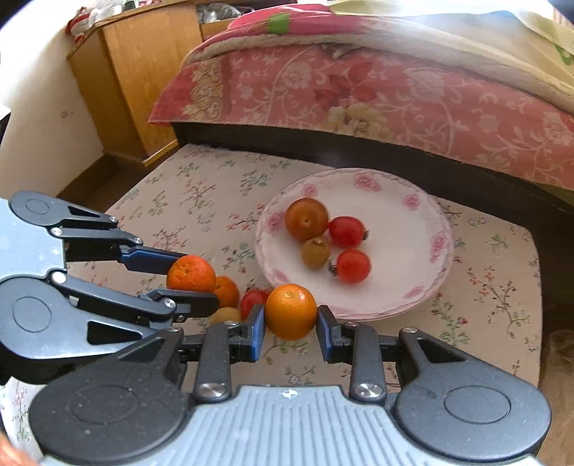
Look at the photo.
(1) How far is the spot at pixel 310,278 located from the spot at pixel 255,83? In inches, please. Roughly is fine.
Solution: 11 in
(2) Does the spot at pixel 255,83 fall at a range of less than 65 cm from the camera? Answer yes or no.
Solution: yes
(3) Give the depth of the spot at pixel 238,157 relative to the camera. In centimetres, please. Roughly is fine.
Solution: 40 cm
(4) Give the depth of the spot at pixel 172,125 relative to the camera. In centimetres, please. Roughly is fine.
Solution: 45 cm
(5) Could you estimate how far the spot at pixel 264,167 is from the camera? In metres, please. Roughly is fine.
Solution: 0.37 m
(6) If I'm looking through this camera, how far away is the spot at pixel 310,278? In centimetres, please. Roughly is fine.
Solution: 23 cm
